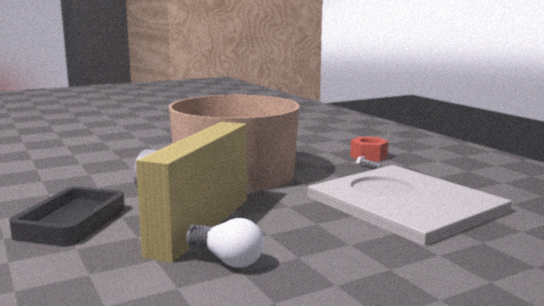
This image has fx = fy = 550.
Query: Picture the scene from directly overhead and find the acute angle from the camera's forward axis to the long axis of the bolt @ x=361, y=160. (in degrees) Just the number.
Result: 41
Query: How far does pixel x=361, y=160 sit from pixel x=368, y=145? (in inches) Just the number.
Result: 1
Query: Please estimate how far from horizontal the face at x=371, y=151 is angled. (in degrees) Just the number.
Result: 90
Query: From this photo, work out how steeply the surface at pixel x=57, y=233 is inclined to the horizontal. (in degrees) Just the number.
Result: 90
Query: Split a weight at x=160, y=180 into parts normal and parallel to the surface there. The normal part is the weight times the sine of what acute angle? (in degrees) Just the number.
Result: 0
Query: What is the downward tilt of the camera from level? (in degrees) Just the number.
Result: 15
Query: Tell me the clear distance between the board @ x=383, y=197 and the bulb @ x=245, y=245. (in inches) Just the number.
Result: 4
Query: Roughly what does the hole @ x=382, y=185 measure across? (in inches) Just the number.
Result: 2
